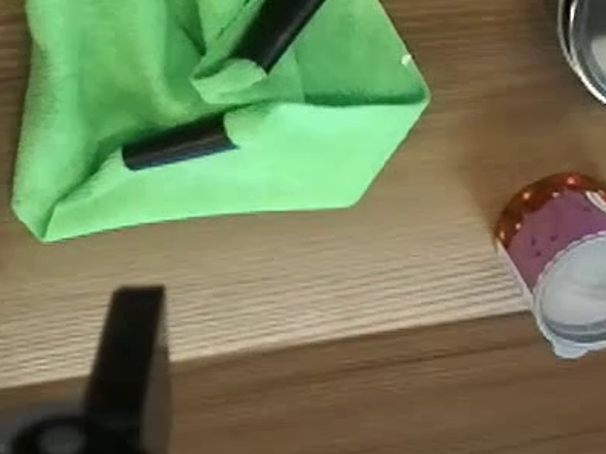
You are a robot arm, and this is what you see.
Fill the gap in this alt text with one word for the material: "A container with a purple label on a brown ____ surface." Wooden
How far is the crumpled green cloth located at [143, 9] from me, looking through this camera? 46.0 centimetres.
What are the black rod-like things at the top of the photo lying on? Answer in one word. Cloth
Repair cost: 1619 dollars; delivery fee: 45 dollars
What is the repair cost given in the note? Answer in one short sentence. The repair cost is 1619 dollars.
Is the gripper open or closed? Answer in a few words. Can't tell from this view
